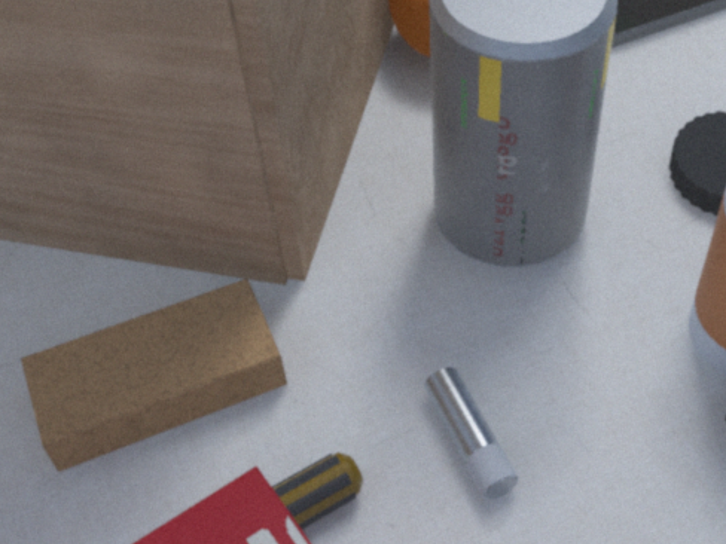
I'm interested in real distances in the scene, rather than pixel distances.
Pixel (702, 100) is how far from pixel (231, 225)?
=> 23.3 centimeters
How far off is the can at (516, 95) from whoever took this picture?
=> 37.1 centimeters
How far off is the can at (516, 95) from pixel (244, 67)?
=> 9.2 centimeters
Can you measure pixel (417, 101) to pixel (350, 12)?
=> 7.1 centimeters
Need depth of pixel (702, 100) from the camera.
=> 50.5 centimeters
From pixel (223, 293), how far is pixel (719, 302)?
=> 18.7 centimeters
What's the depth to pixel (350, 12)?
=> 45.9 centimeters
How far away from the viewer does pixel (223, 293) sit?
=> 42.9 centimeters
